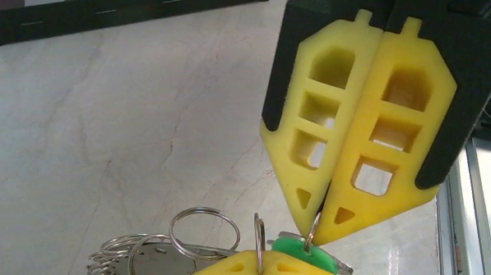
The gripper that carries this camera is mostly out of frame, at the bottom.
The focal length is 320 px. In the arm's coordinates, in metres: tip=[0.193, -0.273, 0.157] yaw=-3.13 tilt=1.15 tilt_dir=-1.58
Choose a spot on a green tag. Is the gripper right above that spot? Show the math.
Green tag: pixel (296, 247)
Spot straight below the gripper: below the picture
Gap right in the picture ≈ 0.010 m
Gap up in the picture ≈ 0.006 m
Picture right, in the arm's axes = (cos(yaw), sin(yaw)) = (cos(-3.13), sin(-3.13)) = (-1.000, -0.012)
Picture up, in the arm's axes = (-sin(yaw), cos(yaw)) = (0.012, -1.000)
Move = gap right × picture right + gap up × picture up = 0.010 × (-1.000, -0.012) + 0.006 × (0.012, -1.000) = (-0.010, -0.006) m
Target = tip + move = (0.193, -0.273) + (-0.010, -0.006) = (0.183, -0.279) m
Length of the move = √((-0.010)² + (-0.006)²) = 0.012 m
Lined up (within 0.02 m)? 0.012 < 0.02, so yes
